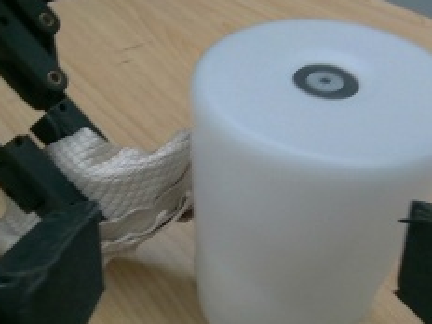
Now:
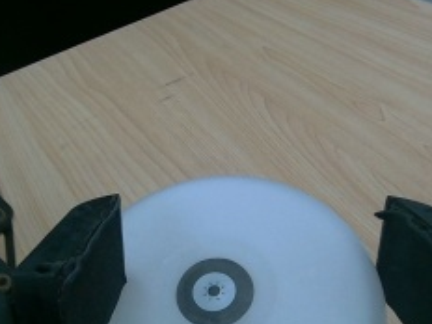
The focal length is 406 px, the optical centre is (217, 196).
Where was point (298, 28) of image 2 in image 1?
[257, 10]
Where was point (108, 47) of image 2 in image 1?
[63, 12]
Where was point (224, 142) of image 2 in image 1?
[184, 104]
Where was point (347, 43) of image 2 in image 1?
hidden
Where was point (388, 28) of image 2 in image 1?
[341, 16]
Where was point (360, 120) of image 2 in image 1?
hidden
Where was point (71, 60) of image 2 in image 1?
hidden
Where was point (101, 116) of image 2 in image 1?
hidden
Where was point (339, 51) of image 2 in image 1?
hidden
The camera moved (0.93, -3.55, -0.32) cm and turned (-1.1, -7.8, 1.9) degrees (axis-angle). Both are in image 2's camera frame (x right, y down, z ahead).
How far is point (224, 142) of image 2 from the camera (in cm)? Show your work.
Same point in image 1: (184, 104)
Lens distortion: small
With the camera's turn undone = (184, 104) rotated by (1.1, 7.8, -1.9) degrees = (236, 96)
Disparity in y = 96 − 142 = -46 px
Pixels from centre = 96 − 196 = -100 px
Depth = (focal length × move down − pixels from centre × move ahead) / disparity = (406 × (-3.55) − (-100) × (-0.32)) / (-46) = (-1441.3 − 32) / (-46) = -1473.3 / (-46) = 32.0 cm
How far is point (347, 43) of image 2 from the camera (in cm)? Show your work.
Same point in image 1: hidden, so can't triangulate
Estimated depth ≈ 39.7 cm
